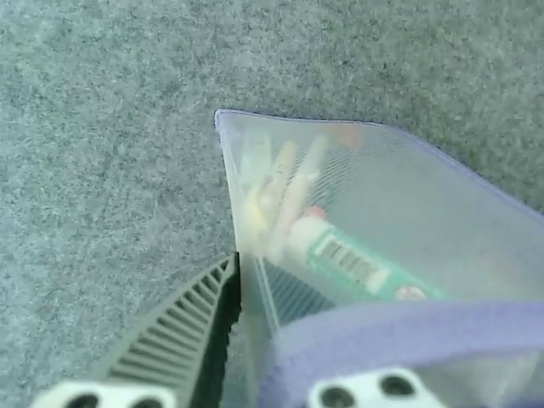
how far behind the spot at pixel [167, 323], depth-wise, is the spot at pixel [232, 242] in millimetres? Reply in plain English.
Seen from the camera, the spot at pixel [232, 242] lies further off than the spot at pixel [167, 323] by about 165 mm.
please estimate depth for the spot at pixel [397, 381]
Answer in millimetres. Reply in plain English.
The range from the camera to the spot at pixel [397, 381] is 73 mm.
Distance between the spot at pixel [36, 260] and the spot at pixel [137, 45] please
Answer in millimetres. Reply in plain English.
The real-world distance between the spot at pixel [36, 260] and the spot at pixel [137, 45] is approximately 148 mm.
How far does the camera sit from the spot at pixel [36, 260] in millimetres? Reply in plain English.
The scene depth at the spot at pixel [36, 260] is 241 mm.
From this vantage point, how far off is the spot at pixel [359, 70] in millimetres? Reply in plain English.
The camera's distance to the spot at pixel [359, 70] comes out to 266 mm.
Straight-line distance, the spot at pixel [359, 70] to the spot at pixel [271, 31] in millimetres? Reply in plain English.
distance from the spot at pixel [359, 70] to the spot at pixel [271, 31] is roughly 66 mm
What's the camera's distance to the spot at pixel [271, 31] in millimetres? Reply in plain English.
The range from the camera to the spot at pixel [271, 31] is 253 mm.
